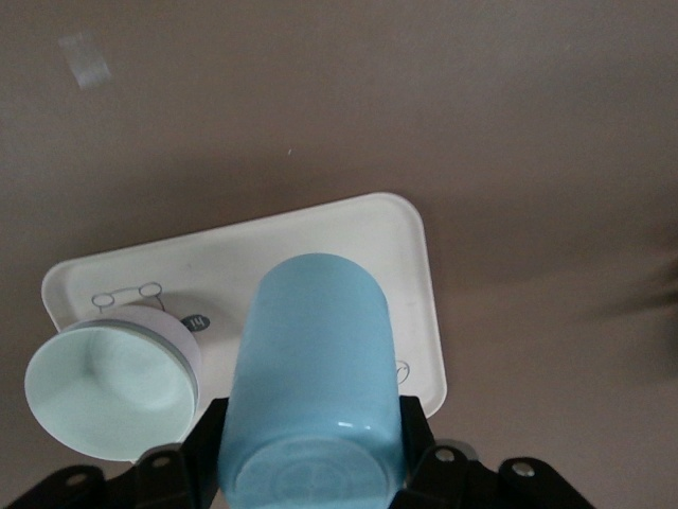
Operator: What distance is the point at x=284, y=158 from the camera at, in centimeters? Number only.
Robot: 30.3
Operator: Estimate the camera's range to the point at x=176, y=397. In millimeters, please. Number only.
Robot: 347
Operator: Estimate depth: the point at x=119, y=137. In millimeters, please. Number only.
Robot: 292
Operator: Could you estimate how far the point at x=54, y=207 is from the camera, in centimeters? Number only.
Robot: 30.8
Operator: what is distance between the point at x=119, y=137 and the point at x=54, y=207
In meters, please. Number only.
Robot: 0.077
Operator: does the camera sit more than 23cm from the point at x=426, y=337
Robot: Yes.
